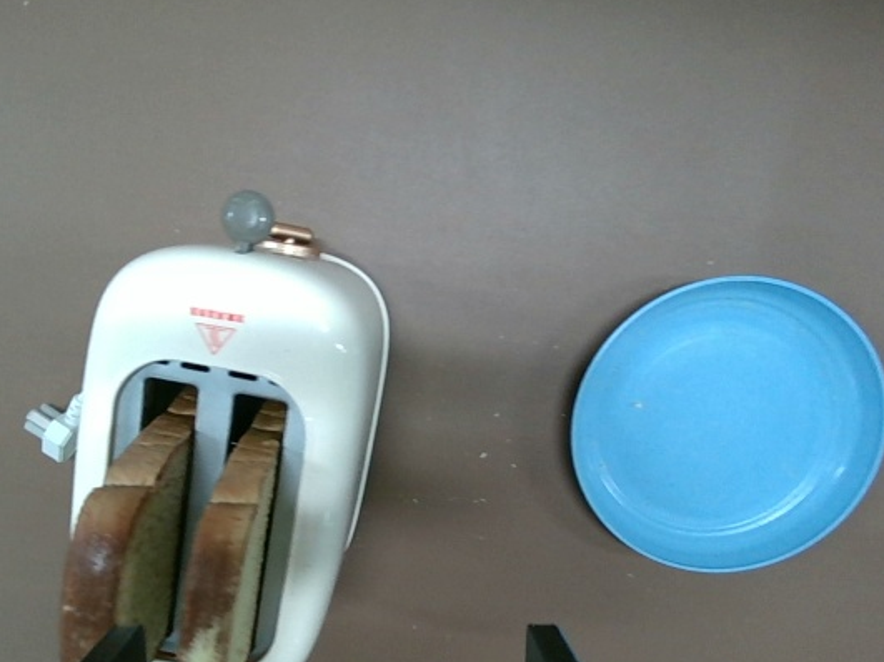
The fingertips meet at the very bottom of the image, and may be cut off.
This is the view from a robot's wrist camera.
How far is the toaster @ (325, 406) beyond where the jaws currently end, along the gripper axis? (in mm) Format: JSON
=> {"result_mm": 127}
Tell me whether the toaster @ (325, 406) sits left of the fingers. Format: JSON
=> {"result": true}
